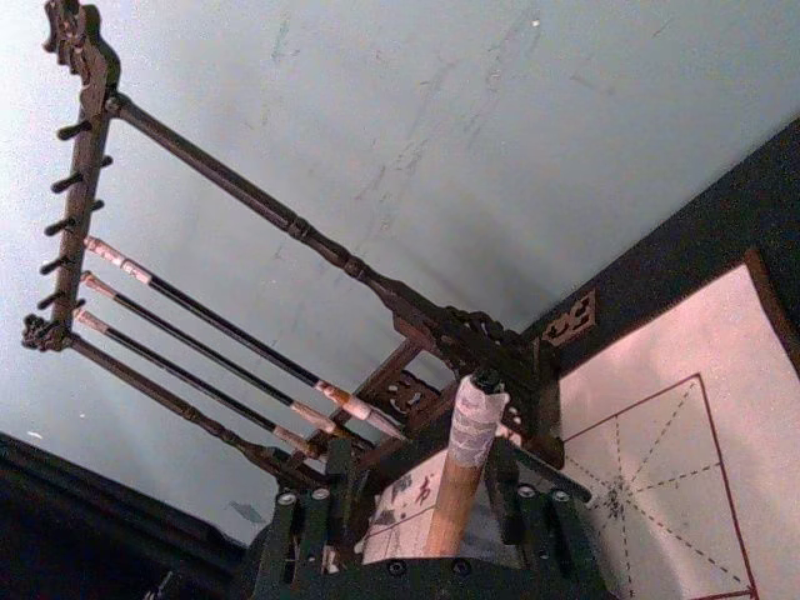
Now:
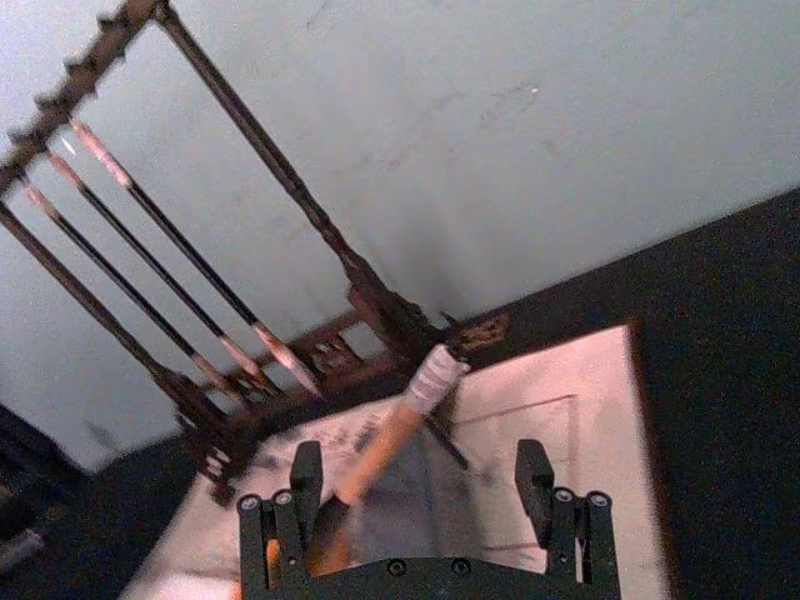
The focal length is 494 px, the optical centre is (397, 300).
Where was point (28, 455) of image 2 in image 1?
[193, 542]
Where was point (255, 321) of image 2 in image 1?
[317, 381]
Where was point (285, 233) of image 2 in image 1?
[333, 275]
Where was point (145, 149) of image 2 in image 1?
[182, 238]
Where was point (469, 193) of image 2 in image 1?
[503, 168]
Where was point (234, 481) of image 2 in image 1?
[357, 544]
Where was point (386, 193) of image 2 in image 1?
[415, 200]
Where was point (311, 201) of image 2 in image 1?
[322, 240]
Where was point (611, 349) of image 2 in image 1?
[731, 302]
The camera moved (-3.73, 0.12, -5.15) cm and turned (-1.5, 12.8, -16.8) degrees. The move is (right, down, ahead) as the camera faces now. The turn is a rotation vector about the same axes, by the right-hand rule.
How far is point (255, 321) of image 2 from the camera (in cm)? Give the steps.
Same point in image 1: (317, 381)
Lens distortion: small
Corrected for the turn = (317, 381) rotated by (1.5, -12.8, 16.8) degrees = (179, 328)
Shift in x = 179 − 255 = -76 px
Pixels from centre = 179 − 397 = -218 px
Depth = (focal length × move right − pixels from centre × move ahead) / shift = (494 × (-3.73) − (-218) × (-5.15)) / (-76) = (-1842.62 − 1122.7) / (-76) = -2965.32 / (-76) = 39.0 cm
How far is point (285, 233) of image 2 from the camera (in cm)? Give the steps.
Same point in image 1: (333, 275)
Lens distortion: small
Corrected for the turn = (333, 275) rotated by (1.5, -12.8, 16.8) degrees = (230, 225)
Shift in x = 230 − 285 = -55 px
Pixels from centre = 230 − 397 = -167 px
Depth = (focal length × move right − pixels from centre × move ahead) / shift = (494 × (-3.73) − (-167) × (-5.15)) / (-55) = (-1842.62 − 860.05) / (-55) = -2702.67 / (-55) = 49.1 cm
